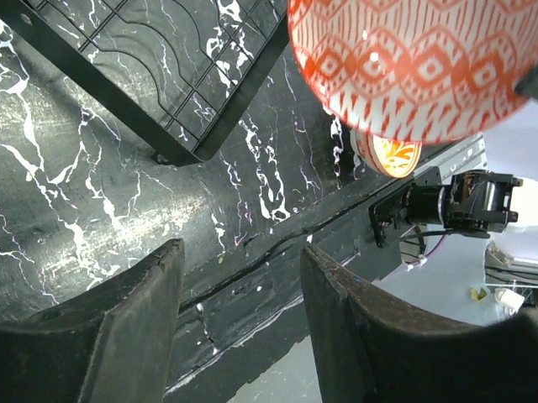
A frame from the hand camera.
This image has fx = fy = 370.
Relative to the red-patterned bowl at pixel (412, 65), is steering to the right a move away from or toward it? toward
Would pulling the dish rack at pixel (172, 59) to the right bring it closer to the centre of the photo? yes
